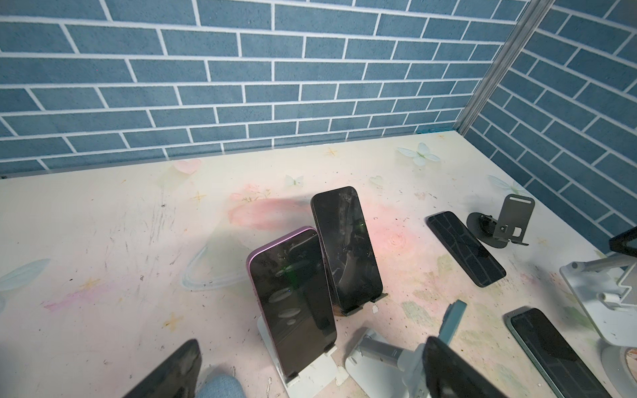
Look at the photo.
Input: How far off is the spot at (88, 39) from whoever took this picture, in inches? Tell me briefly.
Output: About 14.0 in from the camera.
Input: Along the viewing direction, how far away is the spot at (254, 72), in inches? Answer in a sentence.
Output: The spot at (254, 72) sits about 18.6 in away.
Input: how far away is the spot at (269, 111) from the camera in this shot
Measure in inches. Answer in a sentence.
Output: That's 21.2 in.
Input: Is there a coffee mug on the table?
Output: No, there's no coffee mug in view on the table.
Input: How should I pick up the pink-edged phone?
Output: Grip it gently by its side edges and lift it up off its stand without pressing on the screen.
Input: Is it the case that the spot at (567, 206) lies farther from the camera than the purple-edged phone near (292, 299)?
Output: Yes.
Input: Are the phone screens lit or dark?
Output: The phone screens are dark.
